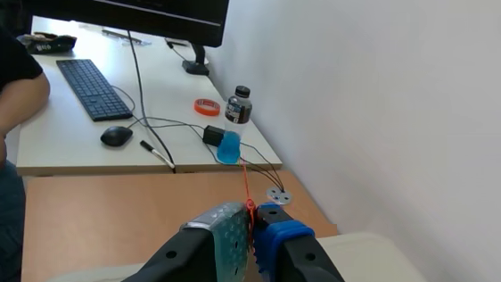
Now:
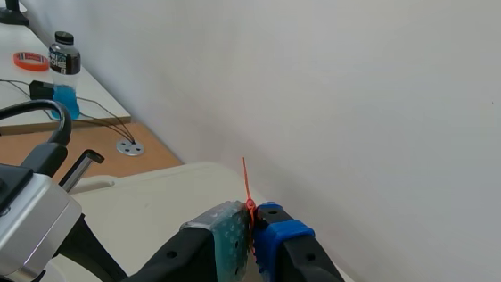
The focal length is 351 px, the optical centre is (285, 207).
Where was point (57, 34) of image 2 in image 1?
[237, 88]
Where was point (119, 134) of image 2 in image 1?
[271, 181]
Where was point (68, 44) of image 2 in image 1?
[244, 97]
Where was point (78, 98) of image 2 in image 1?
[241, 144]
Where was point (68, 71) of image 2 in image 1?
[239, 121]
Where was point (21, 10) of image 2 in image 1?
[205, 62]
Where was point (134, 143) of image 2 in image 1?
[283, 191]
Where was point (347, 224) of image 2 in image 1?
out of view
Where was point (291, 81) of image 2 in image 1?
[478, 155]
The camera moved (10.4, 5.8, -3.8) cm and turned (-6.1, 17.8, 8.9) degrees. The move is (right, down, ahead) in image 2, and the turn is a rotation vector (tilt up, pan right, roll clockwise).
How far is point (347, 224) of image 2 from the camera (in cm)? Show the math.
Match in image 1: out of view, so can't triangulate
Estimated depth: about 71.6 cm
